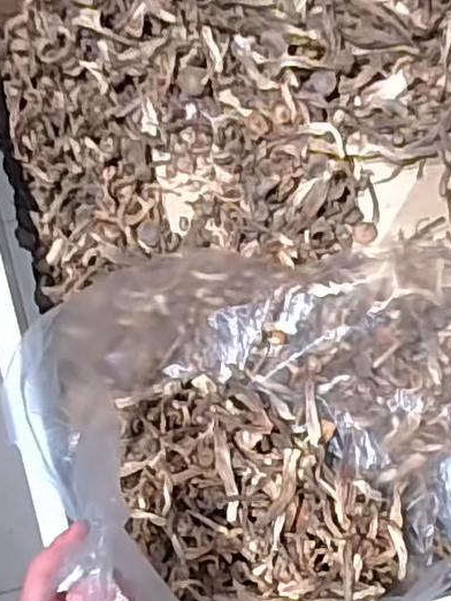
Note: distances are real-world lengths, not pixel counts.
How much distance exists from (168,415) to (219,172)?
25.2 cm

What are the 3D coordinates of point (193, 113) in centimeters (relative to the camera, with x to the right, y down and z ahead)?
(-2.5, -17.1, 70.9)

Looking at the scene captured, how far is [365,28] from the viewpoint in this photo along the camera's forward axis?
25.44 inches

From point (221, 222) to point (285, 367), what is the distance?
0.165 metres

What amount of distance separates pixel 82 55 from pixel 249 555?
0.537 meters

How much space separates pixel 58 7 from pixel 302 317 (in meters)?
0.421

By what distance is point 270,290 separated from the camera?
606 mm

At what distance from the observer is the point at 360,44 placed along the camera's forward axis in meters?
0.649

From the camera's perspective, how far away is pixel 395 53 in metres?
0.628

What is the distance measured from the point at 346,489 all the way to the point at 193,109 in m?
0.406

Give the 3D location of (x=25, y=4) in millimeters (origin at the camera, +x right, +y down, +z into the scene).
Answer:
(-195, -283, 783)

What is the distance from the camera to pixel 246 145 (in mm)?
657

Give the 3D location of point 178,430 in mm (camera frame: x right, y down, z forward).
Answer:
(-41, 120, 574)

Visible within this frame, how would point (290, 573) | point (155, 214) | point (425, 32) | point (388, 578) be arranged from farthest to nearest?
point (155, 214), point (425, 32), point (388, 578), point (290, 573)

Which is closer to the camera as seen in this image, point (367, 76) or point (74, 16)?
point (367, 76)

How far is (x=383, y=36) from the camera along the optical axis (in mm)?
639

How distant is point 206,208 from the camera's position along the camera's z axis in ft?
2.233

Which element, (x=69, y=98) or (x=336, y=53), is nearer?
(x=336, y=53)

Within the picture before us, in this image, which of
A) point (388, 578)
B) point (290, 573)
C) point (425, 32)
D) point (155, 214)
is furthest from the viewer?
point (155, 214)

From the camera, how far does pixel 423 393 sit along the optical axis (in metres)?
0.594

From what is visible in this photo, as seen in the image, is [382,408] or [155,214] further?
[155,214]

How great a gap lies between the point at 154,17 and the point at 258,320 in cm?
31.9

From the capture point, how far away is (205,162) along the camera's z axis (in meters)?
0.696
